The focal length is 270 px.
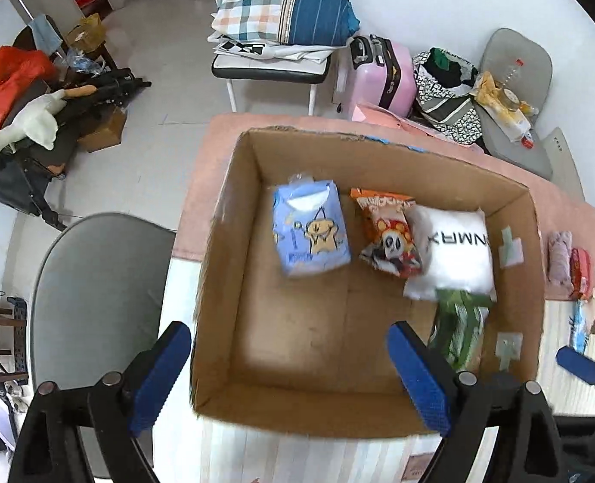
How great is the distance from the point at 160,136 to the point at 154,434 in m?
1.43

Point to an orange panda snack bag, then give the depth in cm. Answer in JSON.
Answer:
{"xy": [389, 233], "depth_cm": 27.6}

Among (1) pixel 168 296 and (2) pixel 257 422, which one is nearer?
(2) pixel 257 422

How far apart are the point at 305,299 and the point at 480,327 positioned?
0.20 m

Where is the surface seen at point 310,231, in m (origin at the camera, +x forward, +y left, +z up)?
(0.286, -0.014, 0.011)

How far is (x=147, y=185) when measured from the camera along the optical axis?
3.824 feet

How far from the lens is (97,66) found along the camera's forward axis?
1057 millimetres

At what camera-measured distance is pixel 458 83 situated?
2.615 feet

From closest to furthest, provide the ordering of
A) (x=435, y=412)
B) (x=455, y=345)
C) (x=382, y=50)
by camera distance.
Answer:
(x=435, y=412) < (x=455, y=345) < (x=382, y=50)

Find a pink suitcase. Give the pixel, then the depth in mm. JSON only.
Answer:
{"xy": [380, 72], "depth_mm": 739}

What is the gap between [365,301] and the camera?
297mm

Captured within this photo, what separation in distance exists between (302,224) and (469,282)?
20.4cm

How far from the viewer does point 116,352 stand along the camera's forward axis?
0.26 meters

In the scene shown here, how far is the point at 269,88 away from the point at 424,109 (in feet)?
3.00

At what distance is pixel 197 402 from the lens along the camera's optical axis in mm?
171

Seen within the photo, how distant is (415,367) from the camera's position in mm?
84

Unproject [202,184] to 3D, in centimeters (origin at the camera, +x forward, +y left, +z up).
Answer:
(34.3, 13.1, 7.9)

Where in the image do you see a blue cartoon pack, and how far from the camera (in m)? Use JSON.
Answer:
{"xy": [310, 229], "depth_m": 0.287}

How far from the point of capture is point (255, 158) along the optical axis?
276 mm

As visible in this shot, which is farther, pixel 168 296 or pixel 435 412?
pixel 168 296

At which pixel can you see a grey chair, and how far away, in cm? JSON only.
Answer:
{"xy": [100, 300], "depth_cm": 24.4}

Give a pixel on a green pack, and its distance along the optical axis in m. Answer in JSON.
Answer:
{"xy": [460, 328], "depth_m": 0.230}

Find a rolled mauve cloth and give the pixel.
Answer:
(560, 257)
